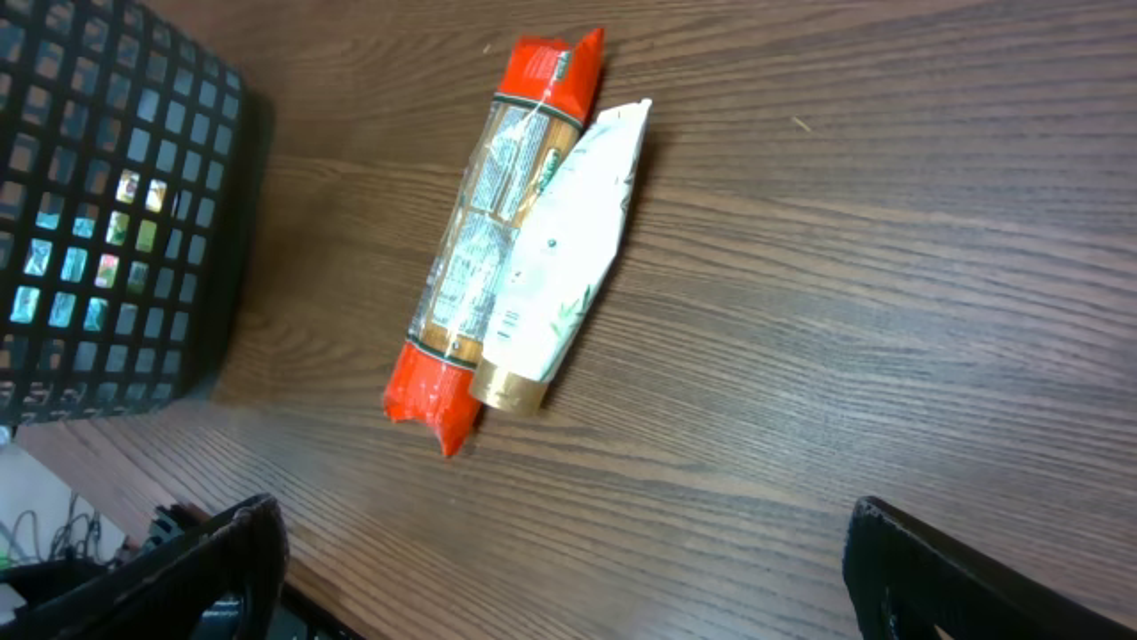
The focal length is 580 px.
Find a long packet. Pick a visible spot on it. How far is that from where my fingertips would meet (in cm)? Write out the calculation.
Where the fingertips would meet: at (562, 528), depth ≈ 9.5 cm
Long packet: at (542, 98), depth ≈ 38.6 cm
Forward = object depth - fingertip depth = 38.6 - 9.5 = 29.1 cm
Right of the fingertips ≈ -1.4 cm
Down from the fingertips ≈ -18.1 cm
Straight-line distance = sqrt(forward^2 + right^2 + down^2) = sqrt(29.1^2 + (-1.4)^2 + (-18.1)^2) = 34.3 cm
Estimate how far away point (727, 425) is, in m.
0.335
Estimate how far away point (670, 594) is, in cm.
33.4
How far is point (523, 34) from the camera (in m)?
0.463
